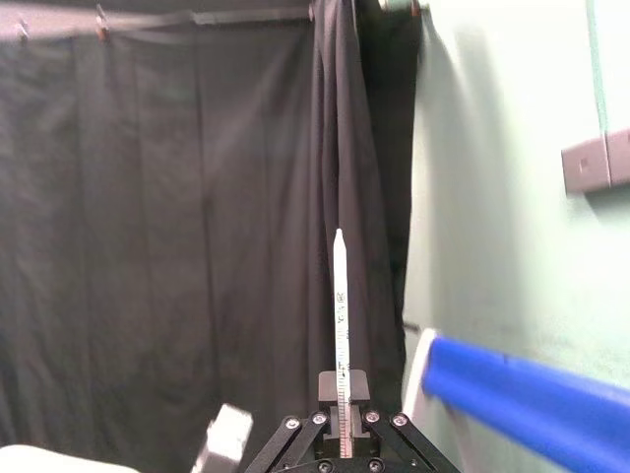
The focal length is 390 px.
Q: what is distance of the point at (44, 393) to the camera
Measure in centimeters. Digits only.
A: 112.3
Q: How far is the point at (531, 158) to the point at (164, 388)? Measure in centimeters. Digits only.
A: 113.8
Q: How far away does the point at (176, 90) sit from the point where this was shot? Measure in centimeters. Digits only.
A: 120.4
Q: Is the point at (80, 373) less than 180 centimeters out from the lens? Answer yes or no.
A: yes
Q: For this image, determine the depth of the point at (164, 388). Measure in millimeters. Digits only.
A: 1133
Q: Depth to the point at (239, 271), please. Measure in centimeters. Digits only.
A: 116.8
